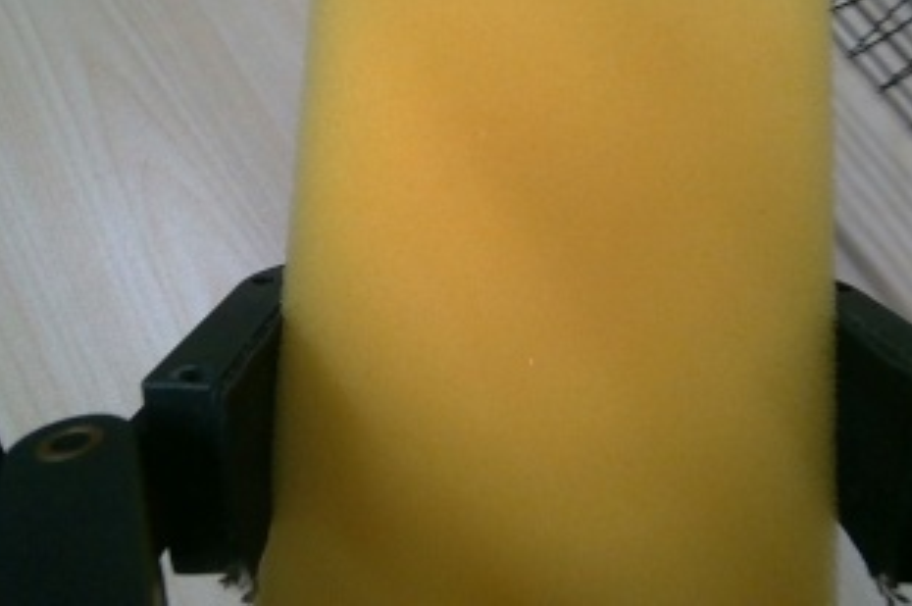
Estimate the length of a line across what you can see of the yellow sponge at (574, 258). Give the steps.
Physical span ≈ 6.5 cm
Edges: (289, 258), (831, 258)
Apparent span = 831 - 289 = 542 px
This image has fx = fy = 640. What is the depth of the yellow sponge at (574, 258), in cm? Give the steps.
Distance = focal length × physical span / apparent span = 640 × 6.5 / 542 = 7.7 cm
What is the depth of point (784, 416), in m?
0.07
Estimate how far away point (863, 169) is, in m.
0.17
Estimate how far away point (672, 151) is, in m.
0.07
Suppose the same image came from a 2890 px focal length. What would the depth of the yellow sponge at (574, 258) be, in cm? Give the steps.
Distance = focal length × physical span / apparent span = 2890 × 6.5 / 542 = 34.7 cm
